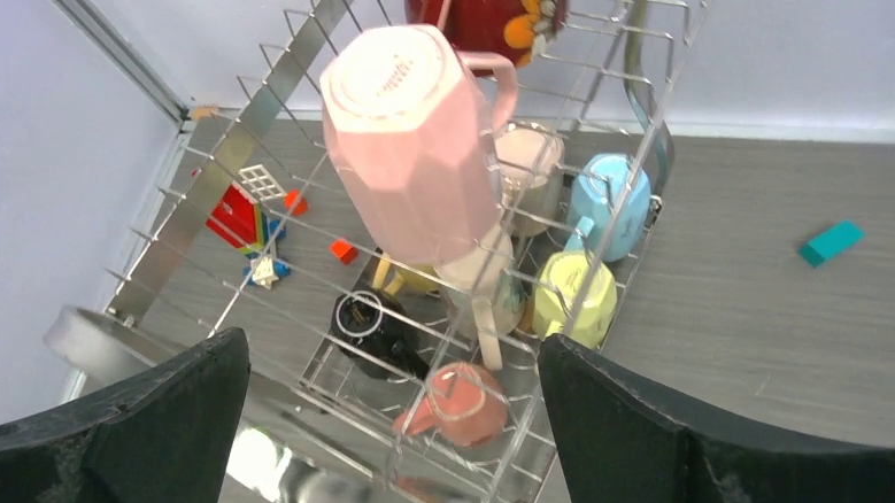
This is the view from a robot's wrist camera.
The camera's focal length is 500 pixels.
Moving a pointer rightward across the image, is the light blue cup at [602, 177] reached after the pale pink cup at [409, 123]?
Options: no | yes
Answer:
yes
Would a hand coming straight in from the right edge of the frame pass the light blue cup at [602, 177]'s horizontal position before reaching the pink mug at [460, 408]'s?
Options: no | yes
Answer:
yes
As seen from the camera, a string stretched from the gripper to the pink mug would run in which direction, left or right?
Options: right | left
Answer:
right
If the pale pink cup at [409, 123] were picked up and set down right beside the light blue cup at [602, 177], would it have moved mostly toward the camera or away from the camera?
Options: toward the camera | away from the camera
Answer:
away from the camera
